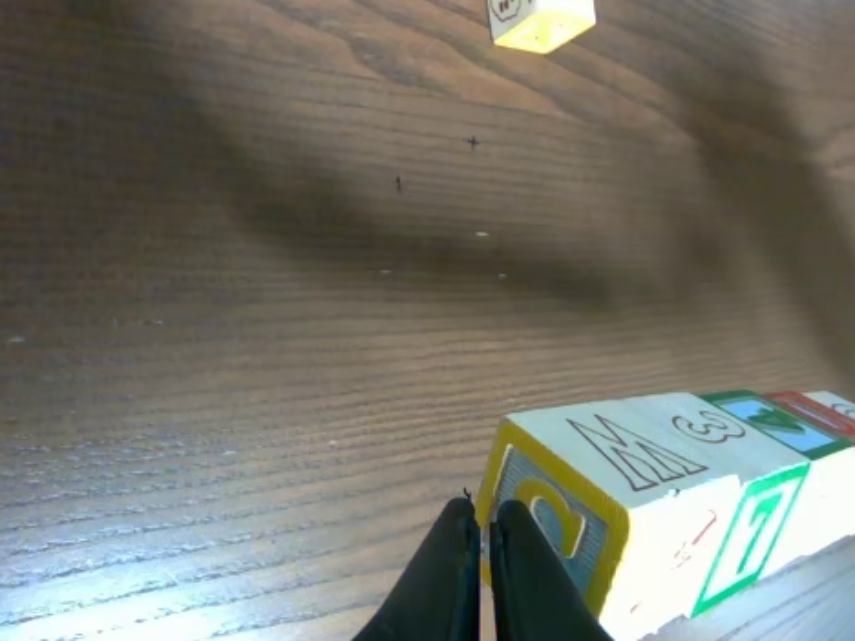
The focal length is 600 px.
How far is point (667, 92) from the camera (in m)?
0.305
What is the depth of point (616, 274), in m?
0.274
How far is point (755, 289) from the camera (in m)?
0.348
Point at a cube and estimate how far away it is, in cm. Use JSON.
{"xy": [539, 19], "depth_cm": 22.2}
